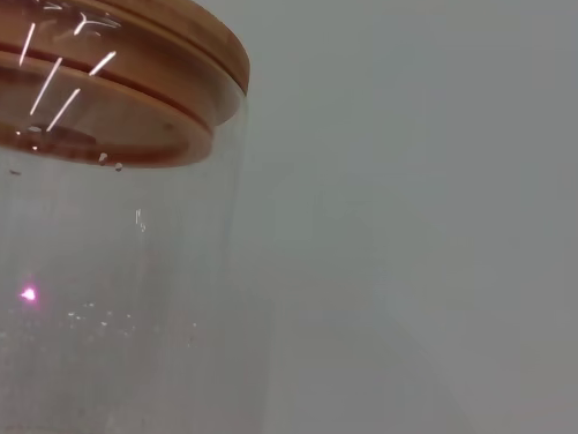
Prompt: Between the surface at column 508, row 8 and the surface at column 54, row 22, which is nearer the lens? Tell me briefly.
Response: It's the surface at column 54, row 22.

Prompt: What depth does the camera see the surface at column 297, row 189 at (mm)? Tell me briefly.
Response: The camera is 394 mm from the surface at column 297, row 189.

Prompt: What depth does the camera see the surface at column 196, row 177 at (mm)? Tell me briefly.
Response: Depth: 390 mm.

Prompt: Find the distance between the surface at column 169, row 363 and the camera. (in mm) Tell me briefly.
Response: The depth is 382 mm.

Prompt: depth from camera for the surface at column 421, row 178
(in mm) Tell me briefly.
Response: Close to 395 mm.

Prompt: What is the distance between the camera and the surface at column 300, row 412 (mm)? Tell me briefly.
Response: That's 380 mm.

